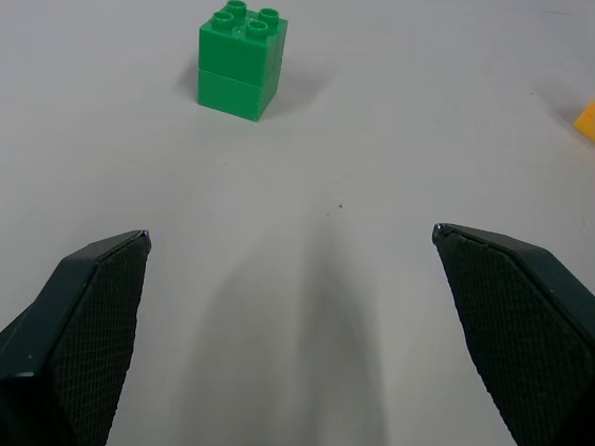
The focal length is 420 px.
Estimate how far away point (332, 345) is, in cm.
13.4
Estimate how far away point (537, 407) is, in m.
0.065
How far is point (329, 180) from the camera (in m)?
0.189
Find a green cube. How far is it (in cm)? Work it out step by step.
Position in the image: (241, 60)
Edges: (231, 114), (246, 6)
Apparent size = √((246 - 231)² + (114 - 6)²) = 109 px
Real size ≈ 5.1 cm
Distance from the camera = focal length · real size / apparent size = 420 · 5.1 / 109 = 19.7 cm
